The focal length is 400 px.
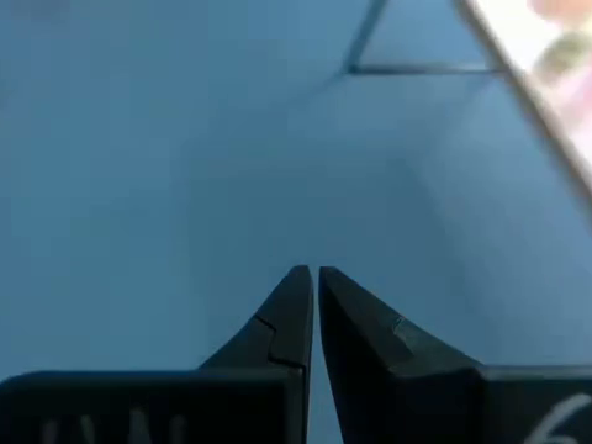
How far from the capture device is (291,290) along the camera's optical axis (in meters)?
0.09

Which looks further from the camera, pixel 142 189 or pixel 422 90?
pixel 422 90

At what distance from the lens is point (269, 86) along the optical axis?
386 millimetres

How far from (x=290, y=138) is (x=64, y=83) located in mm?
198

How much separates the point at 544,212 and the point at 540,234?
0.03 m

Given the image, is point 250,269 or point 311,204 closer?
point 250,269

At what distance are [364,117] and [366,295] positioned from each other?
13.21 inches

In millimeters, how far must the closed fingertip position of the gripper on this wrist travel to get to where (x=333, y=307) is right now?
22

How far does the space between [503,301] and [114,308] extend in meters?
0.30

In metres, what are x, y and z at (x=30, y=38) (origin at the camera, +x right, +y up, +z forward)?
(-0.235, 0.162, 0.346)

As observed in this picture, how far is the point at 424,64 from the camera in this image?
45.7 centimetres

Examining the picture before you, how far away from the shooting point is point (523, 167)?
1.375 ft

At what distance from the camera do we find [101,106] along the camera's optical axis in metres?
0.33

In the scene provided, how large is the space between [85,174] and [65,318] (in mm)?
110

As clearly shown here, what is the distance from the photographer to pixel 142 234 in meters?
0.29

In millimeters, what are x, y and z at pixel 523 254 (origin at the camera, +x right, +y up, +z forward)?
(204, -29, 364)

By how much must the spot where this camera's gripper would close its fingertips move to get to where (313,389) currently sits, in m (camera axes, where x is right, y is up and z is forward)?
(0.004, -0.093, 0.159)

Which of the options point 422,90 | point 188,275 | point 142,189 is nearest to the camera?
point 188,275

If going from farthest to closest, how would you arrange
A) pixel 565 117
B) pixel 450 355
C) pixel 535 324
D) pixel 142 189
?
pixel 535 324, pixel 142 189, pixel 565 117, pixel 450 355

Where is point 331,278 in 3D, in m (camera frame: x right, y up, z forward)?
(0.008, -0.013, 0.097)

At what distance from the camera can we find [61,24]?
36.3 cm

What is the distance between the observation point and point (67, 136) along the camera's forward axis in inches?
12.25

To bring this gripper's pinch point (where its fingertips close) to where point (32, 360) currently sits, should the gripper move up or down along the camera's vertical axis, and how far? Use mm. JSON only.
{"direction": "down", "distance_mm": 66}

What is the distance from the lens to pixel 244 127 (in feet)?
1.17

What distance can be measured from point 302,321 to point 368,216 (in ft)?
0.91

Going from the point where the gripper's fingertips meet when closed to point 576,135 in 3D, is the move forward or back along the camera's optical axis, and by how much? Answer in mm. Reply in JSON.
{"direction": "forward", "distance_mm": 115}
